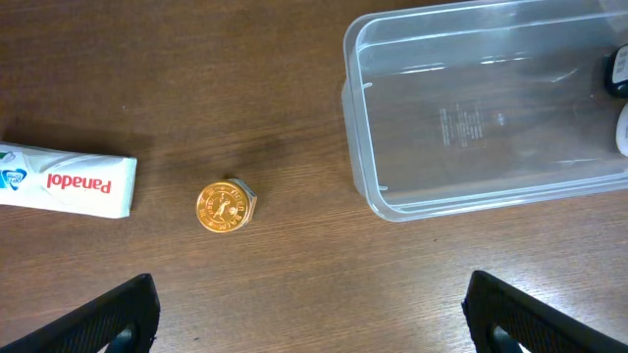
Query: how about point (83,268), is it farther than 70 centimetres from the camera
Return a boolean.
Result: false
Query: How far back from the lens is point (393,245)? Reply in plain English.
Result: 29.6 centimetres, roughly.
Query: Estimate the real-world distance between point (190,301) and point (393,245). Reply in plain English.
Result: They're about 19.2 centimetres apart.
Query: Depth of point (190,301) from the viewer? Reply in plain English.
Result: Point (190,301) sits about 28.5 centimetres away.
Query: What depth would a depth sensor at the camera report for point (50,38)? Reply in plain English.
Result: Point (50,38) sits about 28.7 centimetres away.
